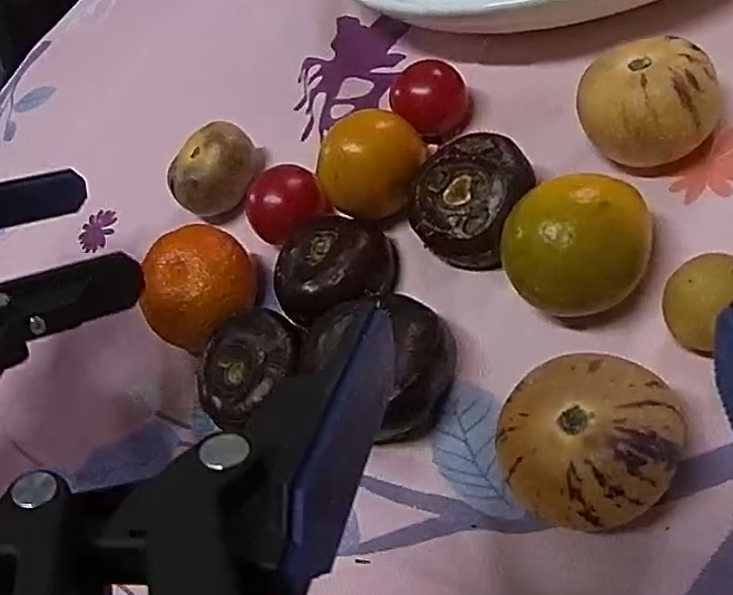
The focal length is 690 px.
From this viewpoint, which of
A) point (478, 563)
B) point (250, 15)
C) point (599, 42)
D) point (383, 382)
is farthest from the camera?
point (250, 15)

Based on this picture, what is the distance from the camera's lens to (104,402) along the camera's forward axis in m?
0.268

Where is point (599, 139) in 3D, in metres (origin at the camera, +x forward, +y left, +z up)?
(0.196, -0.071, 0.048)

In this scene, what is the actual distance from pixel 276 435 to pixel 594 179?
115 mm

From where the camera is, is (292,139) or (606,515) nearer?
(606,515)

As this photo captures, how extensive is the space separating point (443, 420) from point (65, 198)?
184mm

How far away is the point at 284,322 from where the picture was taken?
221mm

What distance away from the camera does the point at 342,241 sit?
22.3 centimetres

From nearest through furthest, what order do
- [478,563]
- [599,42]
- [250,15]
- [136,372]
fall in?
[478,563], [599,42], [136,372], [250,15]

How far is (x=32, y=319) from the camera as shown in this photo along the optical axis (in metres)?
0.182

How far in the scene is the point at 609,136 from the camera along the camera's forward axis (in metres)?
0.191

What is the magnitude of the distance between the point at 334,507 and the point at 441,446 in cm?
9.6

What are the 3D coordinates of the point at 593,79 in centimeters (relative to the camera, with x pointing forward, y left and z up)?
(19.5, -6.9, 6.7)

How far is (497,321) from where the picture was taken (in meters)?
0.200

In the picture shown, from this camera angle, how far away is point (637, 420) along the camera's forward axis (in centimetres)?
13.5

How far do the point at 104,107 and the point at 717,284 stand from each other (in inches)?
15.12

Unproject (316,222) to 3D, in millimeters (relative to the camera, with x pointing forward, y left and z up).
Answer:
(235, 17, 25)

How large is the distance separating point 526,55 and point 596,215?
11.6 centimetres

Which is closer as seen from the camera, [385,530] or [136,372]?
[385,530]

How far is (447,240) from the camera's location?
207 mm

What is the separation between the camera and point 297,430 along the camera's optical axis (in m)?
0.095

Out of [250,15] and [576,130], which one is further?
[250,15]

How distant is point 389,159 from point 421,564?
12.5 centimetres
